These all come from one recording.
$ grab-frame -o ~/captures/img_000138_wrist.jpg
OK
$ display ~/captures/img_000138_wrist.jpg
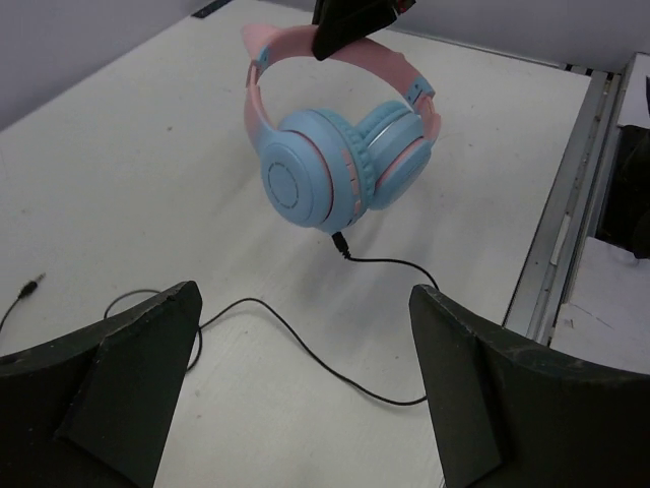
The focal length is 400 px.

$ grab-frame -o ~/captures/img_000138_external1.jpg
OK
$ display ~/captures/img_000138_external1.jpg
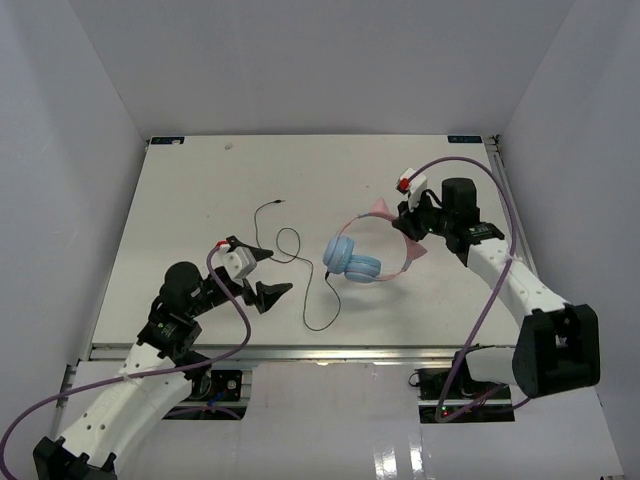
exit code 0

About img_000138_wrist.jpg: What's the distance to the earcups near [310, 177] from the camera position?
0.256 m.
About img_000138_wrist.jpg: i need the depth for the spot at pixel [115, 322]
0.104 m.
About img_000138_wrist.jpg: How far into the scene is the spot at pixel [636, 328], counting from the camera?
0.353 m.
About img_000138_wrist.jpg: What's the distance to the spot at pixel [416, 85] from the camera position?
0.371 m.
